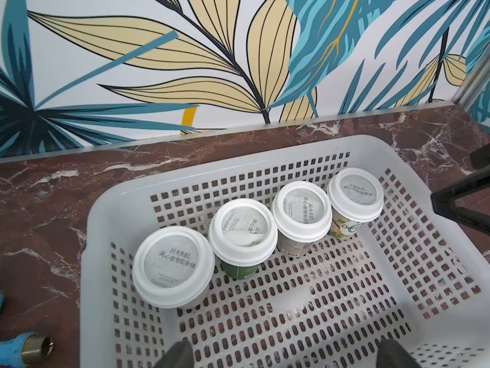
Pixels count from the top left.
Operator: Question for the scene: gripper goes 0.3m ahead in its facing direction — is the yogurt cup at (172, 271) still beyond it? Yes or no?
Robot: No.
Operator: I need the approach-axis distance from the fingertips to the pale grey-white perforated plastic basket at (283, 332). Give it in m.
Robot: Something like 0.142m.
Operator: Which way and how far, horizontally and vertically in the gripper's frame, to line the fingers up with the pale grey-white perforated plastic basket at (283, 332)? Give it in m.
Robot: Move the gripper 0.001m to the left and 0.172m down.
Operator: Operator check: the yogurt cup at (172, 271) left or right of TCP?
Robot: For the yogurt cup at (172, 271), it's left.
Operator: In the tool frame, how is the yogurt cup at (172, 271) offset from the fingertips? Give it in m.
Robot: The fingertips will meet the yogurt cup at (172, 271) after a gripper-frame move of 0.103m to the left, 0.078m down and 0.129m forward.
